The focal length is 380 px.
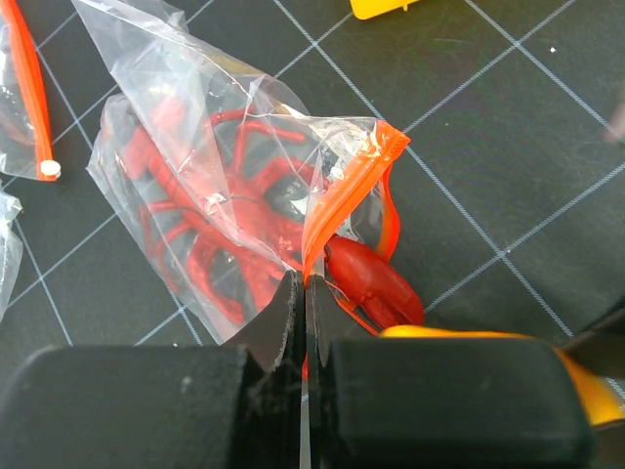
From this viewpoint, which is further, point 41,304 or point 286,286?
point 41,304

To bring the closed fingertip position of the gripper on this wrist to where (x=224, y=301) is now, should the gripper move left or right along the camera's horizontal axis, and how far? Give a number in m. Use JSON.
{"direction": "left", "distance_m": 0.059}

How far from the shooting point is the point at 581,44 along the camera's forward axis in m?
0.256

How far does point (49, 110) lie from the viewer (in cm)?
37.2

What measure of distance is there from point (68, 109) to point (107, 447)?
1.395 feet

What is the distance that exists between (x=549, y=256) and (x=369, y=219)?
116 mm

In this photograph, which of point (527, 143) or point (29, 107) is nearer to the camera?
point (527, 143)

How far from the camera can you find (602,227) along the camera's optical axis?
0.236 metres

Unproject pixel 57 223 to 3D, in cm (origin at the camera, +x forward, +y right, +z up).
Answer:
(34.7, -23.5, 1.2)

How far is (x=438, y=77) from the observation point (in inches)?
10.93

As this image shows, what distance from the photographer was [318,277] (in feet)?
0.454

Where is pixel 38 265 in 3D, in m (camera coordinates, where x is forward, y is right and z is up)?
(0.345, -0.250, -0.026)

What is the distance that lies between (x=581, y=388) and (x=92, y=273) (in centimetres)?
35.2

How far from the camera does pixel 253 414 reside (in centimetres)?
4.4

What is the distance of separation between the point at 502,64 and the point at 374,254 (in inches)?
6.42

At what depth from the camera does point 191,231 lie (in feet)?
0.878

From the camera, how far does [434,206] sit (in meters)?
0.264

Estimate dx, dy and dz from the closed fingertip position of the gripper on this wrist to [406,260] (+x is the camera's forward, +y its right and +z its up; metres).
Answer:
(0.114, 0.067, 0.002)

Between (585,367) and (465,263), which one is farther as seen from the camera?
(465,263)

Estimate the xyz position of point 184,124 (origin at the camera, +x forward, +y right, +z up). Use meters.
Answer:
(0.213, -0.072, 0.063)

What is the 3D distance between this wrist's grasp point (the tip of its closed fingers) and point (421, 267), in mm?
135

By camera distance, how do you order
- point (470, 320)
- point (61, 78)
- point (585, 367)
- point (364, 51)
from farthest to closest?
point (61, 78)
point (364, 51)
point (470, 320)
point (585, 367)

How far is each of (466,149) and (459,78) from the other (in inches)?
2.10

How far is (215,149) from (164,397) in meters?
0.189

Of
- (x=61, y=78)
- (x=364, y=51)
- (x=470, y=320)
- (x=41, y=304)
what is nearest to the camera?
(x=470, y=320)

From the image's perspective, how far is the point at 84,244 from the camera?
33.6cm

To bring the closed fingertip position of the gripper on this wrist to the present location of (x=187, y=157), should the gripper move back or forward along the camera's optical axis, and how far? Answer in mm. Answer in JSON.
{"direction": "forward", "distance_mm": 66}
